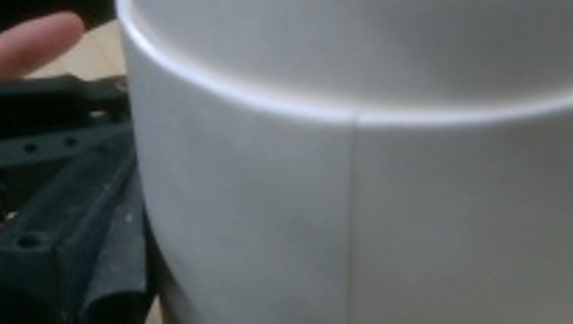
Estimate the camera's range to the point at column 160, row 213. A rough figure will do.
~3 inches
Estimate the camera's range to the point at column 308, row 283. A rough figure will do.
~2 inches
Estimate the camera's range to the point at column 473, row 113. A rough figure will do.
~2 inches
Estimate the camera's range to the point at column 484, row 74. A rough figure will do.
~2 inches
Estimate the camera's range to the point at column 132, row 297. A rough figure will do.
~3 inches
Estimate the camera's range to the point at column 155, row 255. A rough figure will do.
~3 inches
